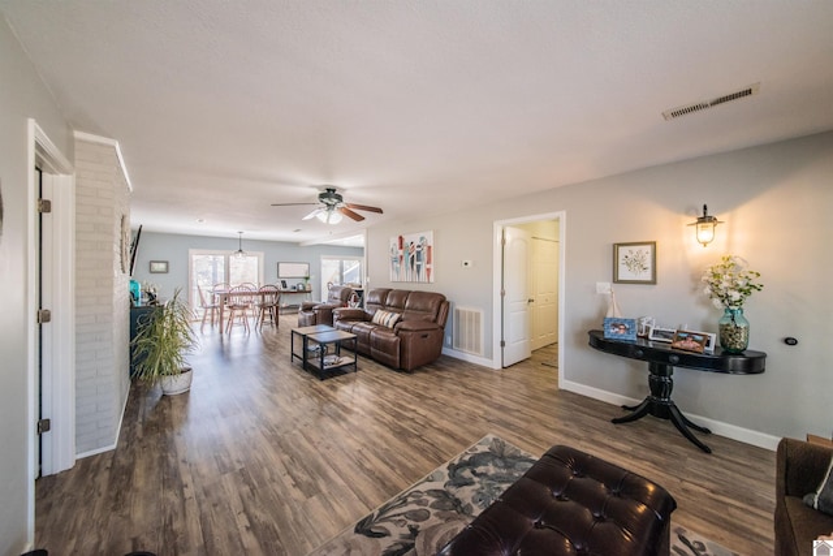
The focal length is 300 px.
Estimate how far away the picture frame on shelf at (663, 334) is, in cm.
266.0
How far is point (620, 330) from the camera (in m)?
2.748
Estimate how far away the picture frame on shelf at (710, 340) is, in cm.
235.2
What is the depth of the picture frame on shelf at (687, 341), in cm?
241.4
